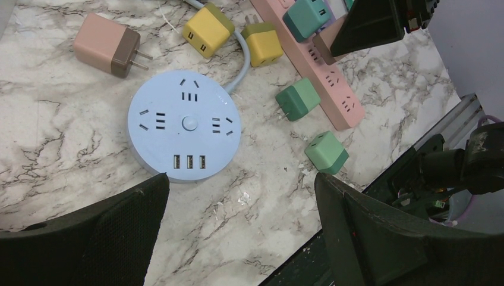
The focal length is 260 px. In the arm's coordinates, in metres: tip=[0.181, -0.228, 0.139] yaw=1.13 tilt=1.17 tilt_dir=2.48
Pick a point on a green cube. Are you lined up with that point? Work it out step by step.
Green cube: at (326, 152)
Where the gripper would land, going straight down: (186, 191)
Offset right in the picture ~ 0.166 m
Offset up in the picture ~ 0.052 m
Picture right, in the arm's axes = (cos(yaw), sin(yaw)) = (cos(1.13), sin(1.13)) = (0.427, 0.904)
Picture up, in the arm's axes = (-sin(yaw), cos(yaw)) = (-0.904, 0.427)
Move = offset right * picture right + offset up * picture up = 0.166 * (0.427, 0.904) + 0.052 * (-0.904, 0.427) = (0.024, 0.172) m
Goal = tip + move = (0.181, -0.228) + (0.024, 0.172) = (0.205, -0.056) m
Distance to move = sqrt(0.024**2 + 0.172**2) = 0.174 m
Lined up (within 0.02 m)? 0.174 >= 0.02, so no
